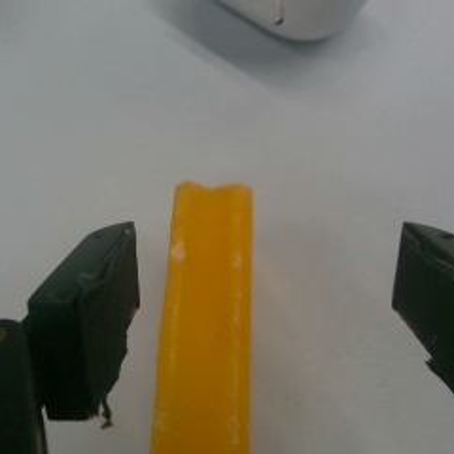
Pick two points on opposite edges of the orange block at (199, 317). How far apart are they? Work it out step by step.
Physical size ≈ 2.7 cm
Edge pixels: (163, 317), (250, 319)
Size in pixels = √((250 - 163)² + (319 - 317)²) = 87 px
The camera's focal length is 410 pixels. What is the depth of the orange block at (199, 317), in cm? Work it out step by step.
Depth = focal length × physical size / size in pixels = 410 × 2.7 / 87 = 12.7 cm
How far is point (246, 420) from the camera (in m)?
0.119
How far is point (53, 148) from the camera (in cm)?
23.9
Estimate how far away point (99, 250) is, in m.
0.086
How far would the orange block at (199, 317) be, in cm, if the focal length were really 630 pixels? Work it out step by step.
Depth = focal length × physical size / size in pixels = 630 × 2.7 / 87 = 19.6 cm
